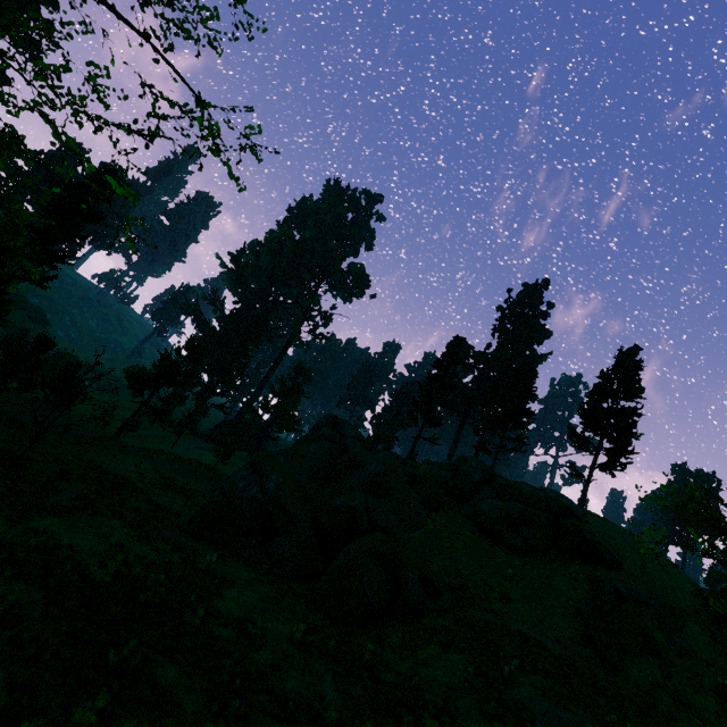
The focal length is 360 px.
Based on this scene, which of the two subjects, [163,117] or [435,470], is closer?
[163,117]

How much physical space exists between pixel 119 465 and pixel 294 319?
128 ft

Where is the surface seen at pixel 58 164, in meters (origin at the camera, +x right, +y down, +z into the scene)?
(-60.10, -39.28, 71.62)

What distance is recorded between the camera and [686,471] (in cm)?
7050

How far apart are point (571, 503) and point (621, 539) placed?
3146 mm

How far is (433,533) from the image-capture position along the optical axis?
24719 millimetres

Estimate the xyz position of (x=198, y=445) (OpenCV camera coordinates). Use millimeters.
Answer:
(-22408, 11165, 49281)

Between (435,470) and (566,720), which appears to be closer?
(566,720)

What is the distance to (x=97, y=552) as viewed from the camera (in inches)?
434

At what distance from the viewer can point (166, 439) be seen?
51.4 meters

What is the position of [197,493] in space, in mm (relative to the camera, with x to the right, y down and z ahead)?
(-11302, 8833, 24688)

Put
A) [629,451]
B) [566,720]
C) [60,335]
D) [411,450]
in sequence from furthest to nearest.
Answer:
[60,335] → [411,450] → [629,451] → [566,720]

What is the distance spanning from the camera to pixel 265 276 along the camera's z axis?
69688 mm

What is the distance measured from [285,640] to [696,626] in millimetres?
21106

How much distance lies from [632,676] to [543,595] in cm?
422

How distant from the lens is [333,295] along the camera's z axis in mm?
72750

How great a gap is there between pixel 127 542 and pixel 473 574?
1749 cm

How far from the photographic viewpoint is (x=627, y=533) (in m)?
23.8

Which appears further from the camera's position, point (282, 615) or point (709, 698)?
point (709, 698)

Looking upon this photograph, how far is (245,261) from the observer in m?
73.2

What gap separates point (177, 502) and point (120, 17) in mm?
22190

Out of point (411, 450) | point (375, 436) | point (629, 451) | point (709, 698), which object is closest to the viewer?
point (709, 698)

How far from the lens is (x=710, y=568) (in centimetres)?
6394
